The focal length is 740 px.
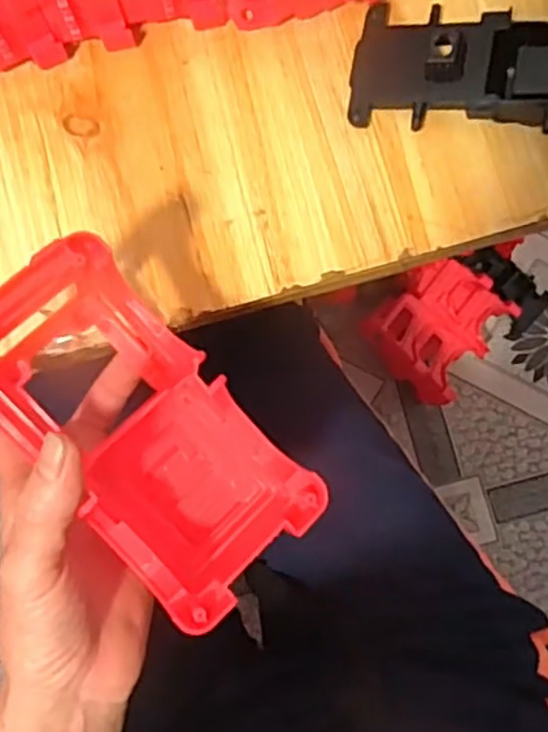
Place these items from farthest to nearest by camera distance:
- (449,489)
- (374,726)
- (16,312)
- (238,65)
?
1. (449,489)
2. (238,65)
3. (374,726)
4. (16,312)

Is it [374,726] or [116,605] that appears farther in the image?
[374,726]

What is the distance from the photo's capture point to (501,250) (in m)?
0.93

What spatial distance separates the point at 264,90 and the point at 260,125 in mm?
21

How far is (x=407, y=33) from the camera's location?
41.6 cm

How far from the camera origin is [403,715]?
14.98 inches

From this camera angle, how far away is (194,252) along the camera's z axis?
0.40m

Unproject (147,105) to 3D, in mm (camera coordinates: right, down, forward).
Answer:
(-71, -146, 415)

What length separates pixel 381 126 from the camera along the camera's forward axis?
41.4 cm

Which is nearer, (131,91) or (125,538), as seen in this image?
(125,538)

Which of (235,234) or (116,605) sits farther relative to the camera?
(235,234)

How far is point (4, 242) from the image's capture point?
1.324ft

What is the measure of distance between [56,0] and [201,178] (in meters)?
0.11

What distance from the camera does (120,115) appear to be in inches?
16.32

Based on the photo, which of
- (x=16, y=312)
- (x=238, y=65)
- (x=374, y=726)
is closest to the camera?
(x=16, y=312)

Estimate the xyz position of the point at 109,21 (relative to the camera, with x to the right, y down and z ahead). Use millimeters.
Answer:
(-88, -184, 393)

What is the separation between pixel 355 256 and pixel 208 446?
13.4 centimetres

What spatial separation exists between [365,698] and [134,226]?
10.94 inches

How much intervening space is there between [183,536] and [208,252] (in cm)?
15.1

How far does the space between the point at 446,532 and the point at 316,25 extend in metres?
0.33

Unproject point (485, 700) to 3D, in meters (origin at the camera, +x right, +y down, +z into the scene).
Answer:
(0.115, 0.181, 0.409)

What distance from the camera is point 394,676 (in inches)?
15.86

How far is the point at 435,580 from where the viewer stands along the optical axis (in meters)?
0.47
